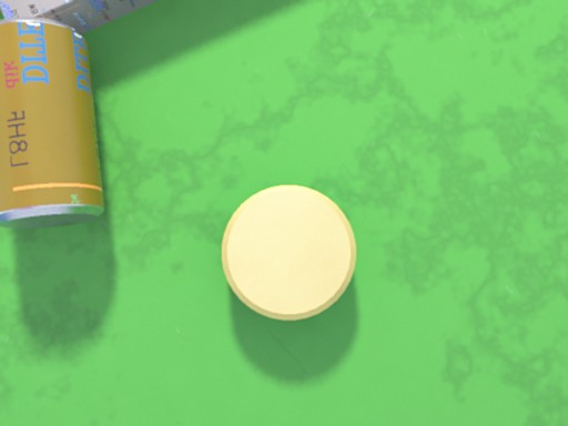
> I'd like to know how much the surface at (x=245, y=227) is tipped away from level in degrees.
0
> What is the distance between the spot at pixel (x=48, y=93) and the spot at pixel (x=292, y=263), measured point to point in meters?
0.179
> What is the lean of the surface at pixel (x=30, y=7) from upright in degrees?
90
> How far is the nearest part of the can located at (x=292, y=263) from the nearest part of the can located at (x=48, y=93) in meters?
0.080
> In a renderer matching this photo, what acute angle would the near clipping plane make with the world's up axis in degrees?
84
